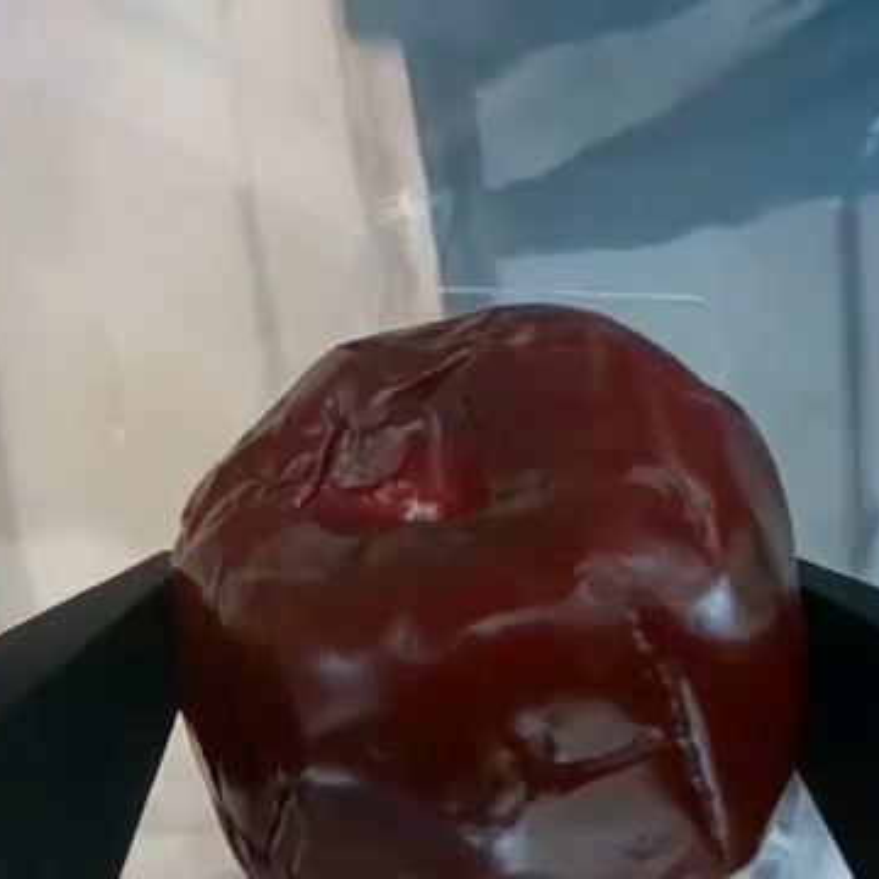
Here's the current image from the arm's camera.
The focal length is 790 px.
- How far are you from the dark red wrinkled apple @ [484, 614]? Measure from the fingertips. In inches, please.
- The gap is 1.6 inches.
